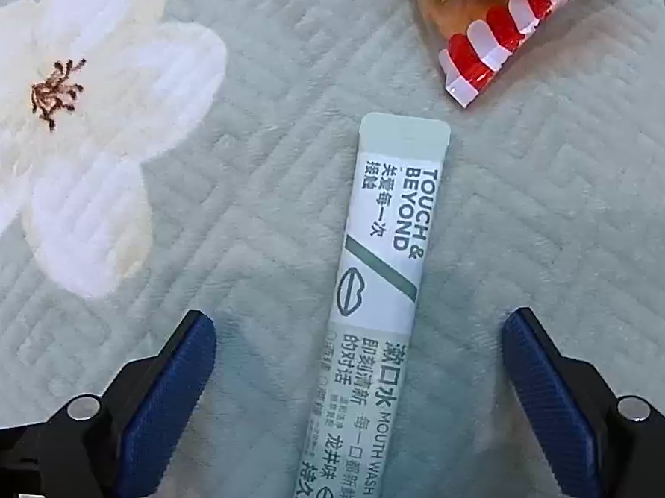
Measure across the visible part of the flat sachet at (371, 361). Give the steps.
Physical size ~ 2.1 cm
Opposite edges: (323, 353), (405, 368)
Size in the image = sqrt((405 - 323)**2 + (368 - 353)**2) = 83 px
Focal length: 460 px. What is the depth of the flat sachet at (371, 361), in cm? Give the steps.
Distance from the camera = focal length * physical size / size in the image = 460 * 2.1 / 83 = 11.6 cm
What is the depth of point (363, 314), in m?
0.110
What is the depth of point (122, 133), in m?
0.130
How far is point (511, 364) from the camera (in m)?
0.106
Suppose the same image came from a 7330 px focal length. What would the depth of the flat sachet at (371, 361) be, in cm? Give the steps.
Distance from the camera = focal length * physical size / size in the image = 7330 * 2.1 / 83 = 185.5 cm
